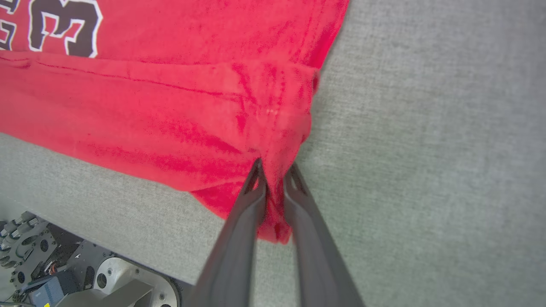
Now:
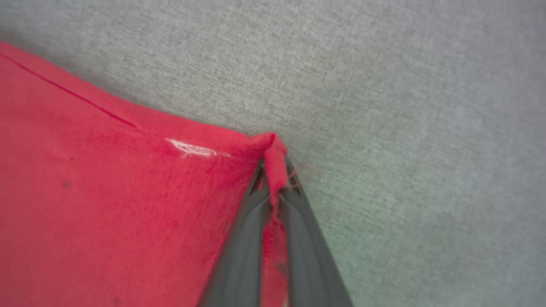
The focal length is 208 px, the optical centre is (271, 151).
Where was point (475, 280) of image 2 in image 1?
out of view
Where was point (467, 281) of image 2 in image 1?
out of view
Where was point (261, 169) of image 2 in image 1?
moved
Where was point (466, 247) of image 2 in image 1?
out of view
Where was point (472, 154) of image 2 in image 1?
out of view
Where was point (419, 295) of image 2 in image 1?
out of view
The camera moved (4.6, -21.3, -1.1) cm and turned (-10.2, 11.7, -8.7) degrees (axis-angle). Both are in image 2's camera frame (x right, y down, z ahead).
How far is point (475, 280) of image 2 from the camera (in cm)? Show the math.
Match in image 1: out of view, so can't triangulate
Depth by eye ≈ 10.8 cm
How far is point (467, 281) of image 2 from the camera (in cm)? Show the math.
Match in image 1: out of view, so can't triangulate
Depth by eye ≈ 10.8 cm
